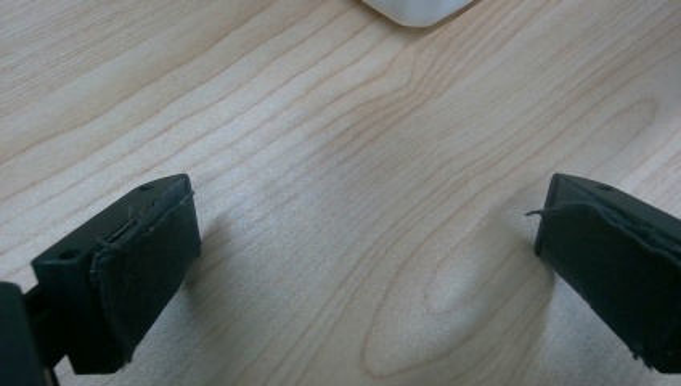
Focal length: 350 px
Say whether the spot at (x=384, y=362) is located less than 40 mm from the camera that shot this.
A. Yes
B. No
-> B. No
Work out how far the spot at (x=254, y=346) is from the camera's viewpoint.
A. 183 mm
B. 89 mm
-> B. 89 mm
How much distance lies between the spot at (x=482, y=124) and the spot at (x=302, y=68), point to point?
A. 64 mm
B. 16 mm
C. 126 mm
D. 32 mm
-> A. 64 mm
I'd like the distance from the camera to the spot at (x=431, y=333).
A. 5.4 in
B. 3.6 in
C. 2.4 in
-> B. 3.6 in
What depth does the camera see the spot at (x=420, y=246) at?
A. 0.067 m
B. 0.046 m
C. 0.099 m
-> C. 0.099 m
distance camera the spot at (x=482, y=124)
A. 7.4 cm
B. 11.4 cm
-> B. 11.4 cm
